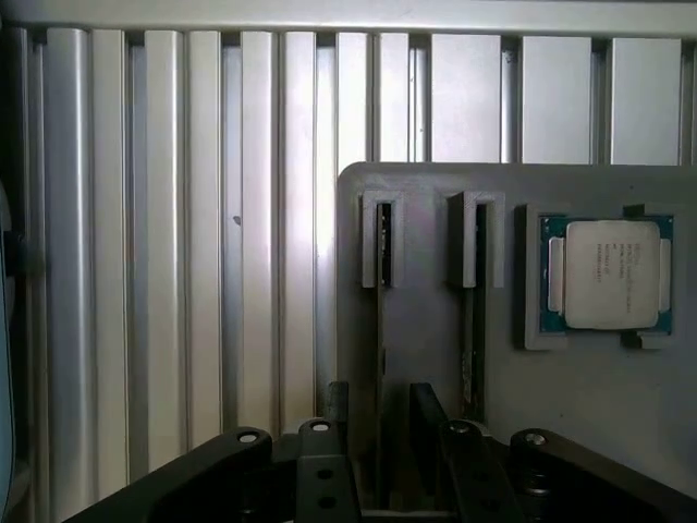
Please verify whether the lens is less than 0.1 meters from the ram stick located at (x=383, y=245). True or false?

false

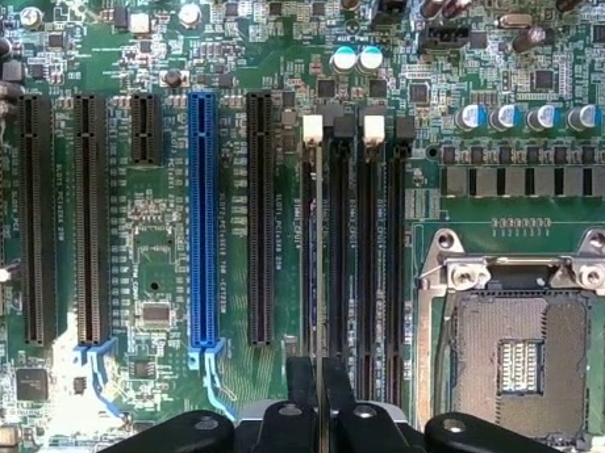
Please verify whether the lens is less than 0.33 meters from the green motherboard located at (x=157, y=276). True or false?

true

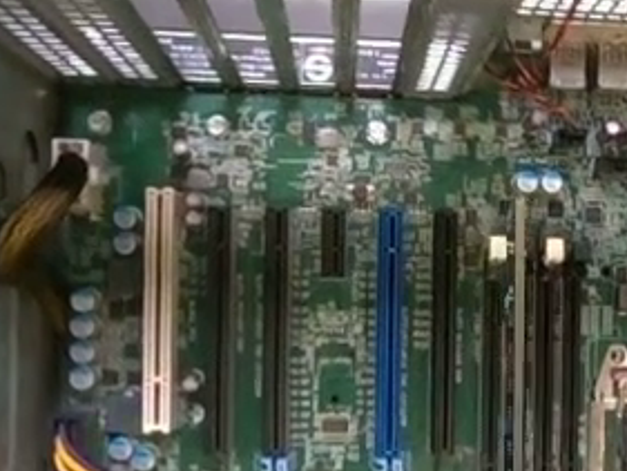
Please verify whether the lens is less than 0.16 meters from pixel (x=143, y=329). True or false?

false

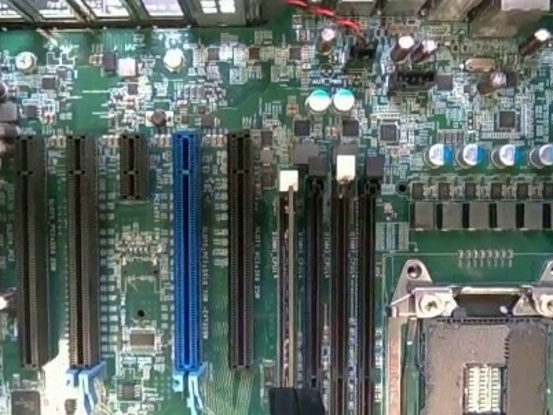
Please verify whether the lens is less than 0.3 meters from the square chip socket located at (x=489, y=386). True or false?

true

